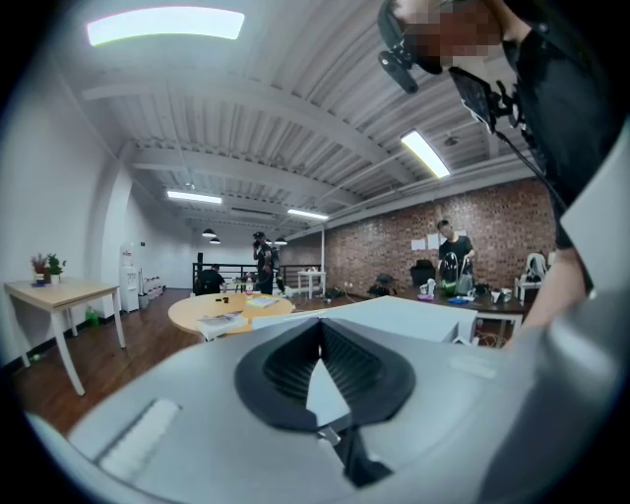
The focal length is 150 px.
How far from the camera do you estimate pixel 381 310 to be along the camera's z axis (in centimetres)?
37.9

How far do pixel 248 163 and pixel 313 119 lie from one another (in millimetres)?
1614

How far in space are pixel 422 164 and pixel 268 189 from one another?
3508 mm

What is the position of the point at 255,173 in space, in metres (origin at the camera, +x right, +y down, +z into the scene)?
(-1.120, -1.342, 2.475)

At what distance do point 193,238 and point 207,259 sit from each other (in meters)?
0.880

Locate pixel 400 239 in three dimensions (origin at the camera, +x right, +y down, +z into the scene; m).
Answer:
(1.905, -0.152, 3.120)

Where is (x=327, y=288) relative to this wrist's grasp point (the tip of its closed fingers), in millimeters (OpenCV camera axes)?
(341, 1294, 4477)

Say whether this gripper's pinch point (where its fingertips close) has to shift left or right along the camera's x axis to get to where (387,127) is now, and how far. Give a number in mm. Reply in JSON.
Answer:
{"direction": "right", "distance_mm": 973}

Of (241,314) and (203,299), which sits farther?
(203,299)

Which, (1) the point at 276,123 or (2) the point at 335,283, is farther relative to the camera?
(2) the point at 335,283

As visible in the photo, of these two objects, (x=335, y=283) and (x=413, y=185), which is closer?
(x=413, y=185)

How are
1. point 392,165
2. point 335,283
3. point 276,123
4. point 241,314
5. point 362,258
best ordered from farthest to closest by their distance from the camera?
1. point 335,283
2. point 362,258
3. point 392,165
4. point 276,123
5. point 241,314

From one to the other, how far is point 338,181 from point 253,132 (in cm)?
205.0

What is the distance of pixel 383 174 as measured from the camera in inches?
111.37

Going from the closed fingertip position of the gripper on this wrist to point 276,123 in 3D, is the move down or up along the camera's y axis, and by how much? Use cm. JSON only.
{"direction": "up", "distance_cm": 171.2}

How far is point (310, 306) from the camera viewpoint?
3.346 meters

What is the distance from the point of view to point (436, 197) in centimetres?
242.4

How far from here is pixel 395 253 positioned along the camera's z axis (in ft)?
10.509

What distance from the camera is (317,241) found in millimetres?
5441

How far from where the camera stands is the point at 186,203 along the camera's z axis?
142.40 inches

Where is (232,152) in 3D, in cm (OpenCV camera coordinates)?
(-142.9, -161.9, 210.4)

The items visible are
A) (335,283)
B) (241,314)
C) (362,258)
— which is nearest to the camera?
(241,314)

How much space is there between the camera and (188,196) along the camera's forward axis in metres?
2.385

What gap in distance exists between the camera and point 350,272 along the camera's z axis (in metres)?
4.295

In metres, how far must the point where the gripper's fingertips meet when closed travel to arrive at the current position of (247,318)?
0.982

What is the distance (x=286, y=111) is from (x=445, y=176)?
267.3 cm

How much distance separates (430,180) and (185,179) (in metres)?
5.063
